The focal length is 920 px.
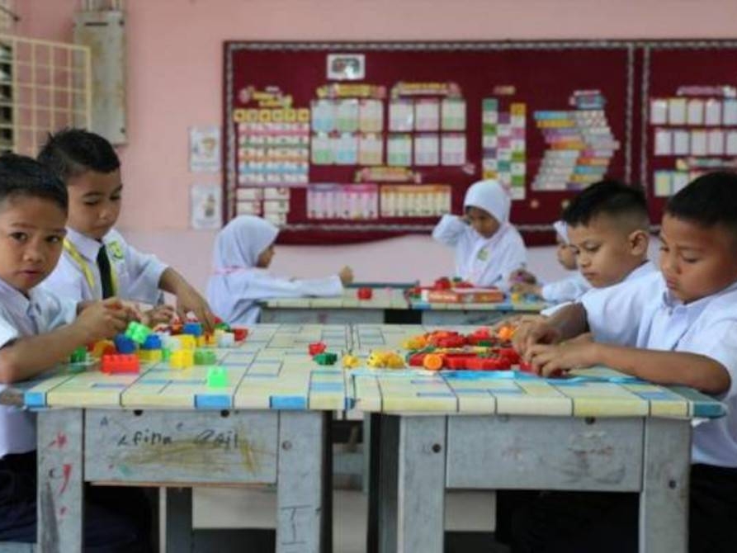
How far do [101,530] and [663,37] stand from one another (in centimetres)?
555

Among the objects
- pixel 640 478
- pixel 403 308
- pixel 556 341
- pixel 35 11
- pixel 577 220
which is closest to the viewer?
pixel 640 478

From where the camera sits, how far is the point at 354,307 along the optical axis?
4.07 m

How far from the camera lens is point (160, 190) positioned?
6286 millimetres

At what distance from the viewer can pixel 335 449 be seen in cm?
415

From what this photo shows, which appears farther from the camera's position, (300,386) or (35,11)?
(35,11)

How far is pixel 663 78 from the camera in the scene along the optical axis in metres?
6.27

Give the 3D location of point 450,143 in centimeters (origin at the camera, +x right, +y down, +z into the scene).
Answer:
(56, -91, 631)

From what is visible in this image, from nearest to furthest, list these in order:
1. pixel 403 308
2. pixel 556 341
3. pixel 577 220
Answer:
pixel 556 341 → pixel 577 220 → pixel 403 308

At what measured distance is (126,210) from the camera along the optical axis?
6267mm

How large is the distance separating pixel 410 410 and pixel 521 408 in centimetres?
18

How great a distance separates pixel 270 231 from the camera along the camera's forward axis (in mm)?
4805

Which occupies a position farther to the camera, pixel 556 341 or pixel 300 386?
pixel 556 341

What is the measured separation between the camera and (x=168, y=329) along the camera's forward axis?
2.38m

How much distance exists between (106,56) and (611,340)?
4852mm

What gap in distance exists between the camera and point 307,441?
1.57m

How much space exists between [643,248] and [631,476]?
4.08 feet

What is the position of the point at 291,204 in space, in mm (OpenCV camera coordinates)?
(-523, -492, 6285)

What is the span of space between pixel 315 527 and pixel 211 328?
968 mm

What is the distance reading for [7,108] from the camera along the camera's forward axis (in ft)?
19.0

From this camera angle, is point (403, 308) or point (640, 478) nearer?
point (640, 478)

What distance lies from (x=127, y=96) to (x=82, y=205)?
385 centimetres

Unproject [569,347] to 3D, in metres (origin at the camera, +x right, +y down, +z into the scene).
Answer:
(0.39, 0.14, 1.81)
